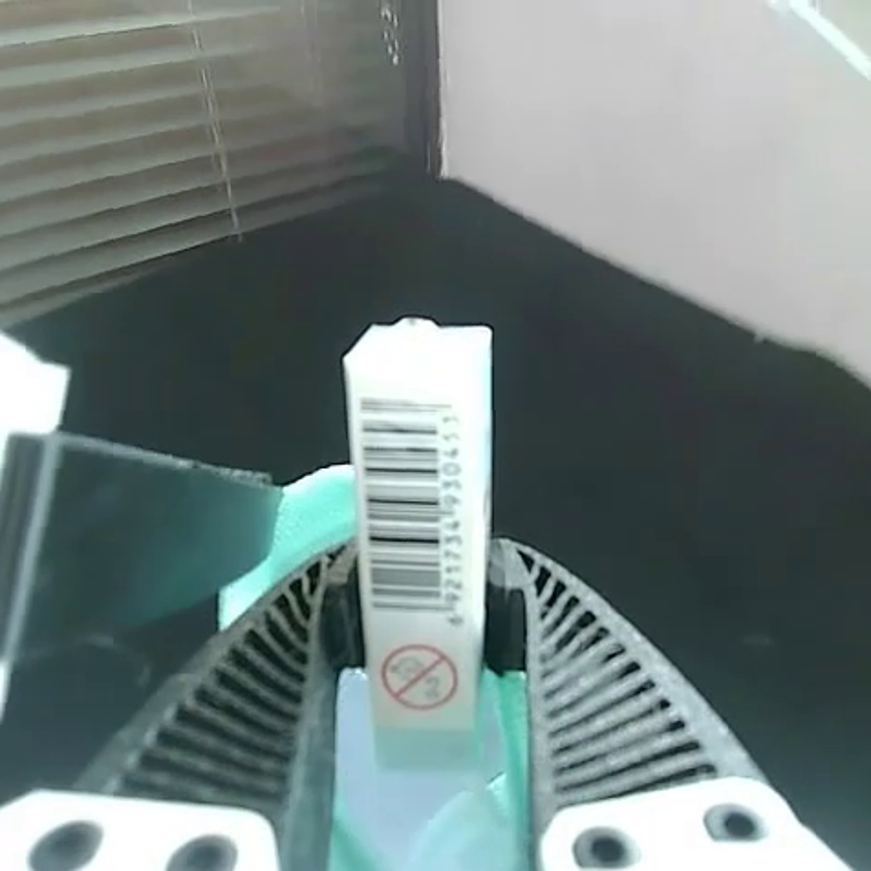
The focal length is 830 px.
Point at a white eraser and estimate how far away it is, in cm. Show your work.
Location: (418, 374)
Opposite edges: (359, 543), (487, 543)
Size in pixels = 487 - 359 = 128 px
Real size ≈ 1.7 cm
Distance = focal length · real size / size in pixels = 830 · 1.7 / 128 = 11.0 cm
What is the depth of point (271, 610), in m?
0.113
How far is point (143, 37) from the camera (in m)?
0.635
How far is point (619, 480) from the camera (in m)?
0.440
